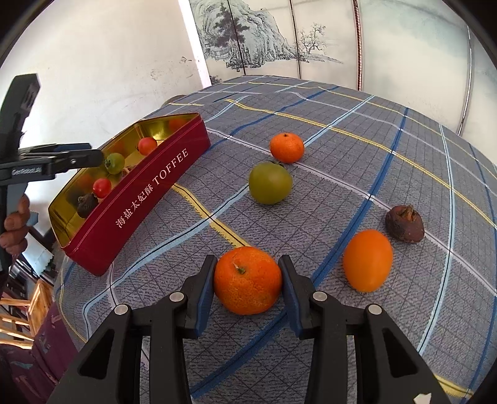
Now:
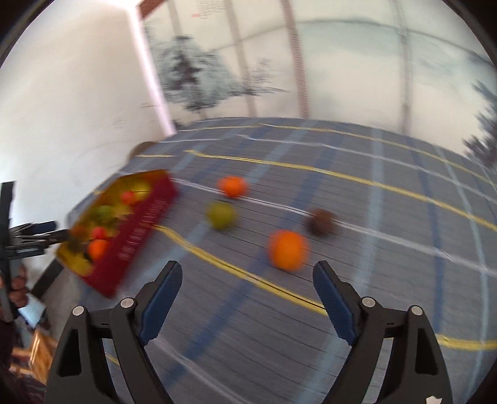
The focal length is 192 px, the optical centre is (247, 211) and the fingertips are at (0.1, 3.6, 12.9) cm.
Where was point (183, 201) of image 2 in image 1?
[216, 157]
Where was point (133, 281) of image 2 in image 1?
[127, 259]
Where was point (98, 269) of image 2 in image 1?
[83, 239]
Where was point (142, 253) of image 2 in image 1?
[149, 220]
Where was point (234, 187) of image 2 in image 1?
[289, 147]
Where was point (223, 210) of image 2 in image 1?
[275, 176]
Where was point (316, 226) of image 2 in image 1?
[400, 229]
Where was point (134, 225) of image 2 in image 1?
[147, 181]
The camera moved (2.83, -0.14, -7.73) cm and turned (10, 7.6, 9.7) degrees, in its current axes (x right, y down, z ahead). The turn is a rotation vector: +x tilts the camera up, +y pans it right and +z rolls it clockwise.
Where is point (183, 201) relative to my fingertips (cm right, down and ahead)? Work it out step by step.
Same point in image 1: (216, 157)
Lens distortion: small
With the camera's turn undone = (216, 157) rotated by (-10, -7.6, -9.7) degrees = (185, 199)
Parallax in x = 185 - 183 = 2 px, too small to triangulate
Depth by eye ~ 31.5 cm
Right of the camera ~ -10.9 cm
Down from the camera ~ -1.7 cm
Offset = (right, down, depth) - fingertips = (-10.9, -1.7, 31.5) - (0.1, 3.6, 12.9) = (-11.0, -5.3, 18.6) cm
Between the fingers? no
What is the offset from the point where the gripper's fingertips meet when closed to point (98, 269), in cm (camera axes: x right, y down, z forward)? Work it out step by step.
Same point in image 1: (83, 239)
Lens distortion: large, but it mostly cancels out here
With the camera's turn undone = (83, 239) rotated by (-10, -7.6, -9.7) degrees = (33, 317)
Parallax in x = 33 - 98 = -65 px
Pixels from centre = 33 - 247 = -214 px
Depth = (focal length * move right - pixels from centre * move ahead) / parallax = (192 * 2.83 - (-214) * (-7.73)) / (-65) = (543.36 - 1654.22) / (-65) = -1110.86 / (-65) = 17.1 cm
Right of the camera ~ -17.9 cm
Down from the camera ~ 6.9 cm
Offset = (right, down, depth) - fingertips = (-17.9, 6.9, 17.1) - (0.1, 3.6, 12.9) = (-18.0, 3.3, 4.2) cm
Between the fingers? no
